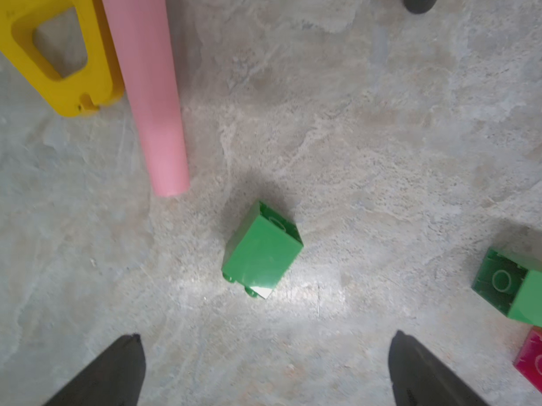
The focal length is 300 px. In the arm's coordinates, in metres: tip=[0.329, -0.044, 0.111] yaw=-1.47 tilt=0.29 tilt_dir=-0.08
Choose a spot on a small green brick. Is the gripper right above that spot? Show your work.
Small green brick: pixel (266, 245)
Going straight down, the gripper lands at: (261, 250)
Gap right in the image ~ 0.003 m
Gap up in the image ~ 0.003 m
Image right, in the arm's axes = (cos(yaw), sin(yaw)) = (cos(-1.47), sin(-1.47)) = (0.101, -0.995)
Image up, in the arm's axes = (-sin(yaw), cos(yaw)) = (0.995, 0.101)
Move = gap right * image right + gap up * image up = 0.003 * (0.101, -0.995) + 0.003 * (0.995, 0.101) = (0.003, -0.003) m
Goal = tip + move = (0.329, -0.044) + (0.003, -0.003) = (0.332, -0.047) m
Distance to move = sqrt(0.003**2 + (-0.003)**2) = 0.004 m
Lined up (within 0.02 m)? 0.004 < 0.02, so yes
